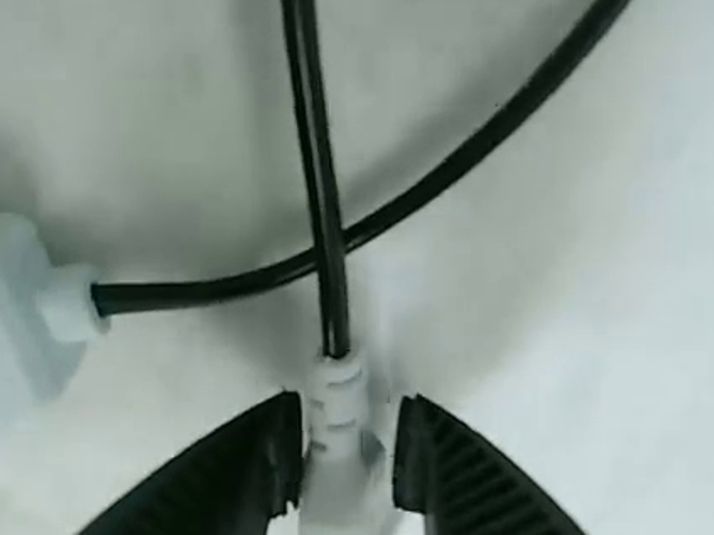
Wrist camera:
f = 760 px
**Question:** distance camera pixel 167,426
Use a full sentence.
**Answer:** In this image, the depth of pixel 167,426 is roughly 12.9 cm.

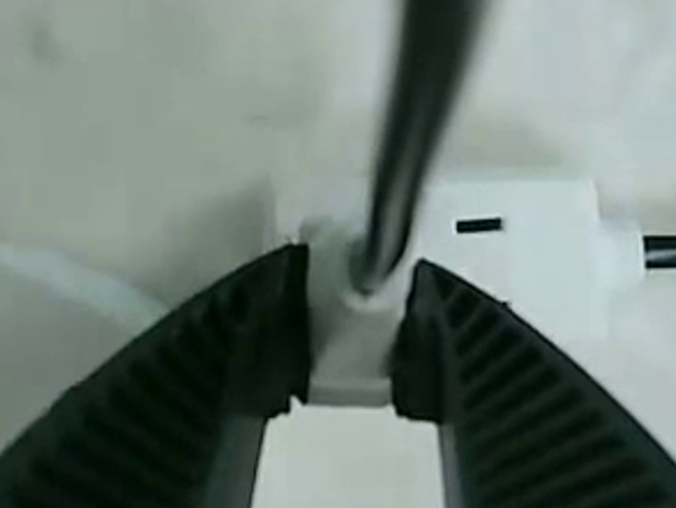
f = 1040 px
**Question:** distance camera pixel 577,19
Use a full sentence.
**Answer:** In this image, the depth of pixel 577,19 is roughly 16.9 cm.

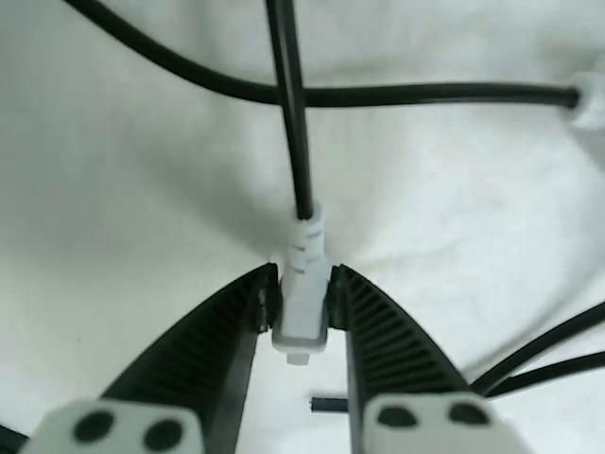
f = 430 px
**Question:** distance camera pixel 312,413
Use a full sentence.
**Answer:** In this image, the depth of pixel 312,413 is roughly 16.9 cm.

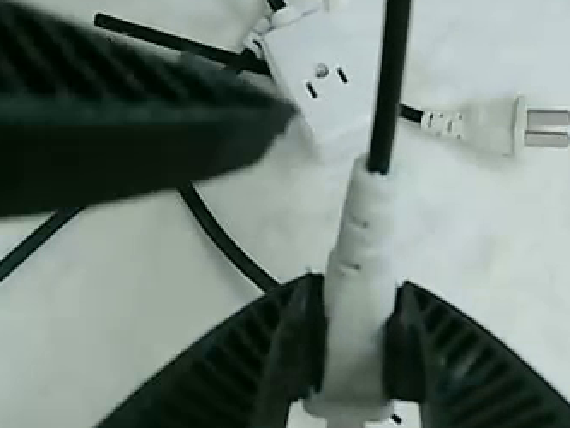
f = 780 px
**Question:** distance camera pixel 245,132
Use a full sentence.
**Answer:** In this image, the depth of pixel 245,132 is roughly 10.6 cm.

